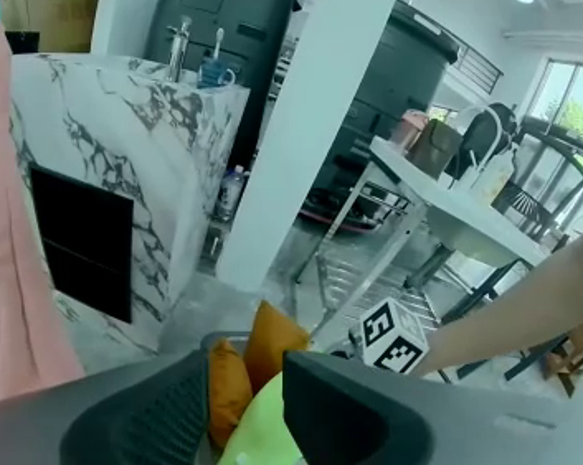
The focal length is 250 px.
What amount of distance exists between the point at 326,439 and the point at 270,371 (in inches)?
22.41

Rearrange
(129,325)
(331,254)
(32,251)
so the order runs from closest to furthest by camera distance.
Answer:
(32,251) < (129,325) < (331,254)

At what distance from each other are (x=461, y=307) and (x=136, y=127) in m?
1.720

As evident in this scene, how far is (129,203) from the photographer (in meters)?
0.389

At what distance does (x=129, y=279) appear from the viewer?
494mm

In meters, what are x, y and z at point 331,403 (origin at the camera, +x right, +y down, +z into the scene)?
(0.014, 0.054, 0.071)

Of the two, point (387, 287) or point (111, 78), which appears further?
point (387, 287)

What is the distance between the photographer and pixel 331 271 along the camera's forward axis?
1.177 meters

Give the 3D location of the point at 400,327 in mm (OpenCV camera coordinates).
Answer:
(138, 116, 297)

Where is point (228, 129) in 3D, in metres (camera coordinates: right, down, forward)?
(-0.152, -0.263, 0.588)

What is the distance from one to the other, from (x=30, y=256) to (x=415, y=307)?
4.726 feet

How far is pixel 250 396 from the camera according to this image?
471 millimetres

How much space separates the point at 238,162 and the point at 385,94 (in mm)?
692

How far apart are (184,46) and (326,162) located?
744 mm

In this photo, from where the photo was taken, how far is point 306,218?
1216mm

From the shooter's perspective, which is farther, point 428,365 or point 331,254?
point 331,254

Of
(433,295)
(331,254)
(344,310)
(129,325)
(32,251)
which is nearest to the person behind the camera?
(32,251)

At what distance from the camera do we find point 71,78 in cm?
26.4

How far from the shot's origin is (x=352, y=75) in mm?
670

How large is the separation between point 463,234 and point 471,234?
0.107 ft

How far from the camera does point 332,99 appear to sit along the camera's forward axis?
708 millimetres

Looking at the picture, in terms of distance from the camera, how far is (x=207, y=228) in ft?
3.083

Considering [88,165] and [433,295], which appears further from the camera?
[433,295]
